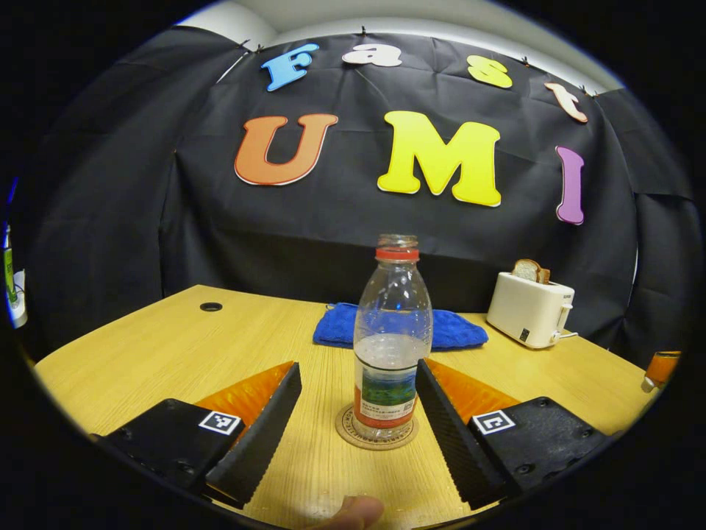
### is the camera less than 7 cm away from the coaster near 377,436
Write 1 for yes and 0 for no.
0

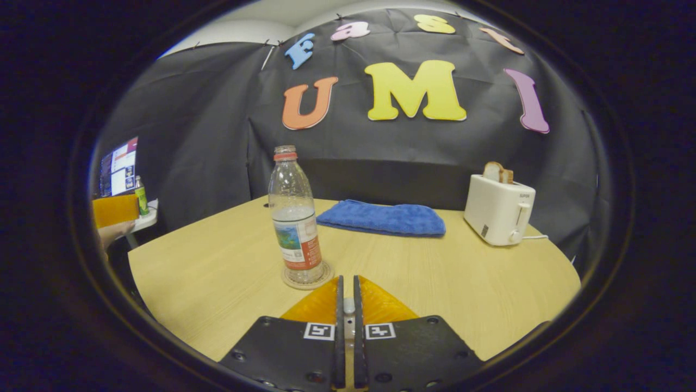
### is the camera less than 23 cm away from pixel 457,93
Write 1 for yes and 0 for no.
0

